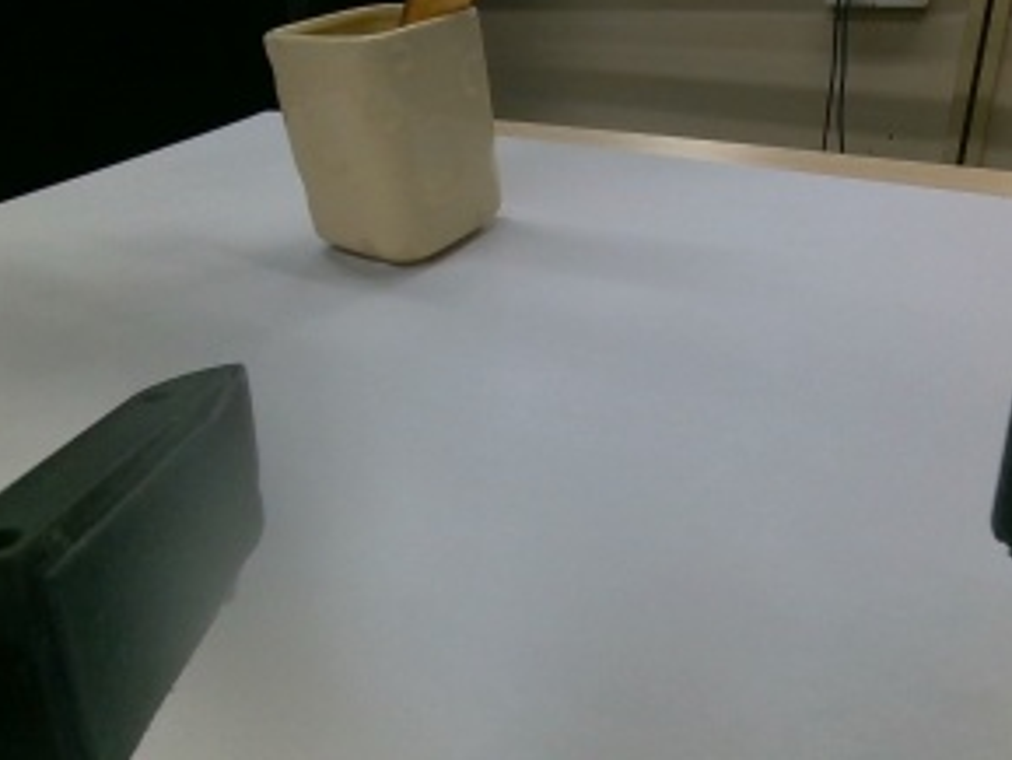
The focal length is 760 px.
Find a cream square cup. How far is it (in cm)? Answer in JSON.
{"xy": [383, 85], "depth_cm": 32.3}
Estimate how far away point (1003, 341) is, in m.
0.273
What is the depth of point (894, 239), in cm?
34.9
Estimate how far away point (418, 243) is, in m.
0.364
